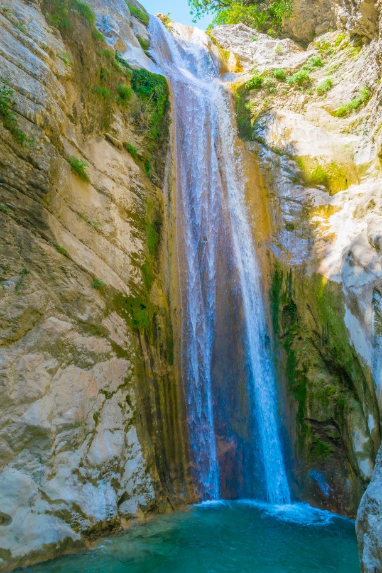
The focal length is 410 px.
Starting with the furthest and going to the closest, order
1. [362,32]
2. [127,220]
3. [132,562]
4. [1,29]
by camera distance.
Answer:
1. [362,32]
2. [127,220]
3. [1,29]
4. [132,562]

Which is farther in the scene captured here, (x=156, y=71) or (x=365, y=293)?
(x=156, y=71)

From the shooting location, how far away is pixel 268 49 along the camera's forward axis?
15485 mm

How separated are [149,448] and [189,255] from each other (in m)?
4.80

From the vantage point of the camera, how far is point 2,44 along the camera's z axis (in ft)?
22.8

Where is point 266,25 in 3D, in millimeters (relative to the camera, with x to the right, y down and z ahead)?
(3760, -13075, 20659)

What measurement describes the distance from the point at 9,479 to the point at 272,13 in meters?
22.9

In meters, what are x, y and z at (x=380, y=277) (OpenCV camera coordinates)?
(3.15, -0.15, 6.85)

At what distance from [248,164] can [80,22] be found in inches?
217

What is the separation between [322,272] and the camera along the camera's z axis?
365 inches

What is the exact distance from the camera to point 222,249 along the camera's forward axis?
35.0 feet

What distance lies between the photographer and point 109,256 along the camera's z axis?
813 cm

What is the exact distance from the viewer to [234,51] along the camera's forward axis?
16.8 meters

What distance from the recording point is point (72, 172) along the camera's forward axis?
7943 mm

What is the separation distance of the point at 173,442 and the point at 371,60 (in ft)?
35.2

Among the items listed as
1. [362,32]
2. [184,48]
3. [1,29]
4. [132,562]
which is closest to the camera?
[132,562]

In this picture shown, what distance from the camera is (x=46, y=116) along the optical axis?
7.00 meters

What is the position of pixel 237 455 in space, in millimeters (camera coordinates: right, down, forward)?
(975, 3563, 8701)

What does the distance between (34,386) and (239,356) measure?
4.98m

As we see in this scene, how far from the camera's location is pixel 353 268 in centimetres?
791

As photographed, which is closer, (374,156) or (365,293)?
(365,293)

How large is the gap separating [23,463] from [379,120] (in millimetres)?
10323

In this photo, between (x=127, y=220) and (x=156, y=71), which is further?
(x=156, y=71)
